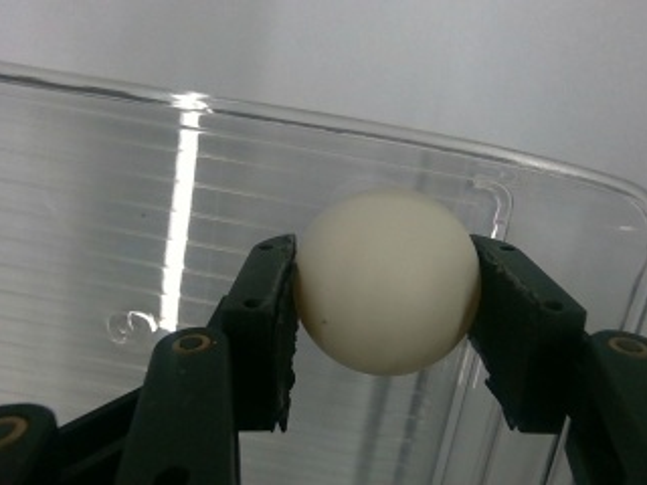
In this picture, how far from the camera is the white ball near 387,257? Reply in plain English.
Answer: From the viewpoint of this photo, the white ball near 387,257 is 7.6 cm away.
In the real world, how wide is the white ball near 387,257? Reply in plain English.
Answer: The span of the white ball near 387,257 from edge to edge is 3.4 cm.
